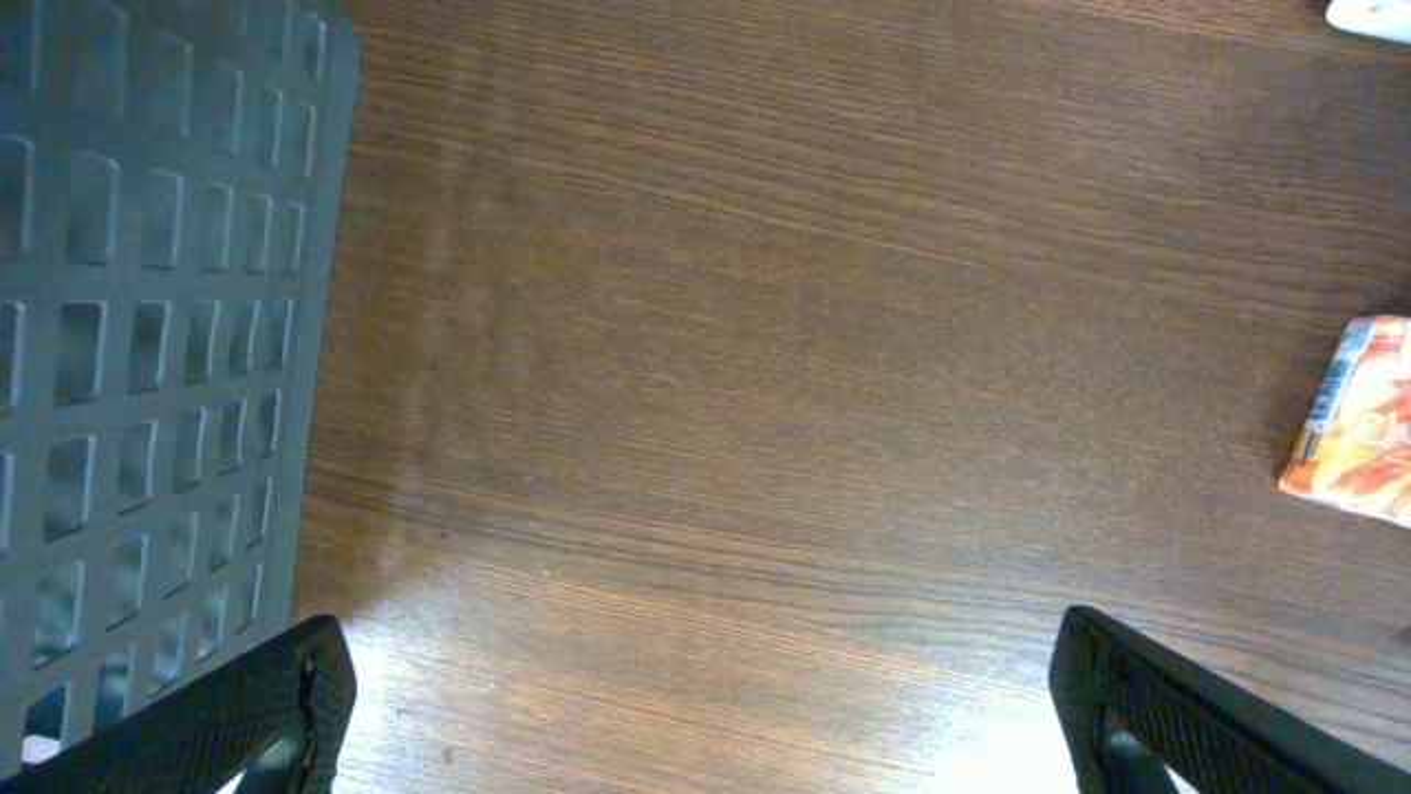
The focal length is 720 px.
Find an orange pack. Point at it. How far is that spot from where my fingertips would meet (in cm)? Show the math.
Where the fingertips would meet: pixel (702, 652), depth ≈ 9.5 cm
Orange pack: pixel (1356, 424), depth ≈ 27.5 cm
Ahead = object depth - fingertip depth = 27.5 - 9.5 = 18.0 cm
Right of the fingertips ≈ 25.3 cm
Down from the fingertips ≈ -2.4 cm
Straight-line distance = √(ahead² + right² + down²) = √(18.0² + 25.3² + (-2.4)²) = 31.1 cm
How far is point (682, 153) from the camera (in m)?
0.310
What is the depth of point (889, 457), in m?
0.317
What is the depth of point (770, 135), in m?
0.306
